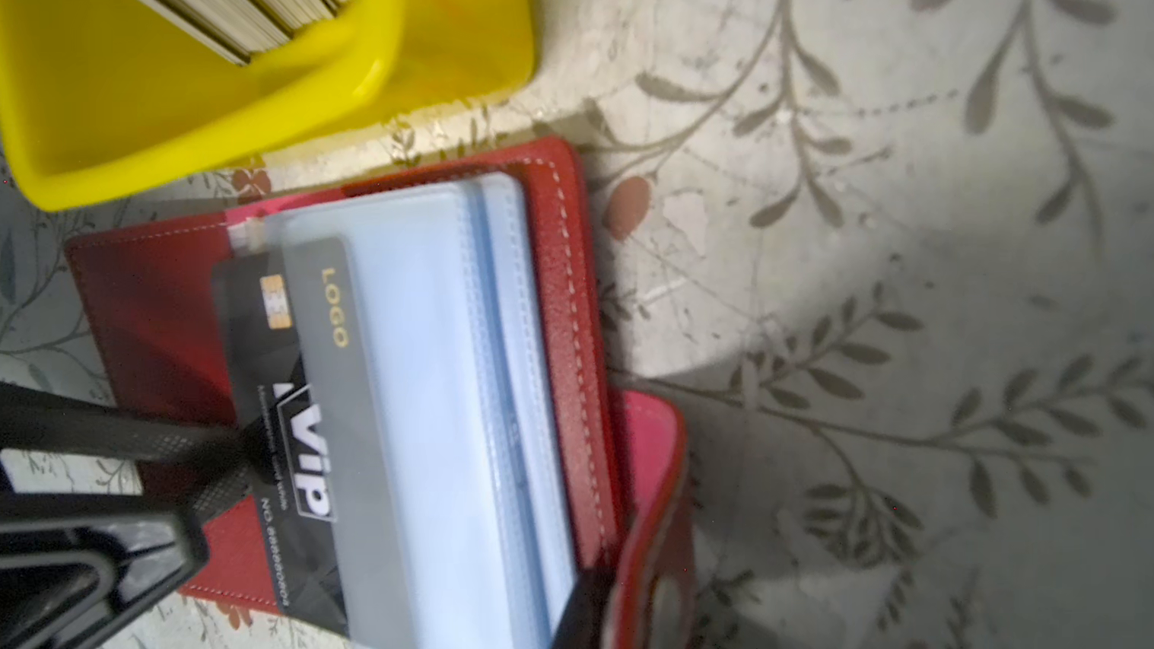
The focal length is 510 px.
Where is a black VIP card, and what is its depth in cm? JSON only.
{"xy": [275, 405], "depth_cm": 11.8}
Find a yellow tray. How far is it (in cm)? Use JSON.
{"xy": [123, 110], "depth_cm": 9.9}
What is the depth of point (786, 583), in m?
0.085
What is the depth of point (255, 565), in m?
0.137
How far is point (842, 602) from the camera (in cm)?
8.2
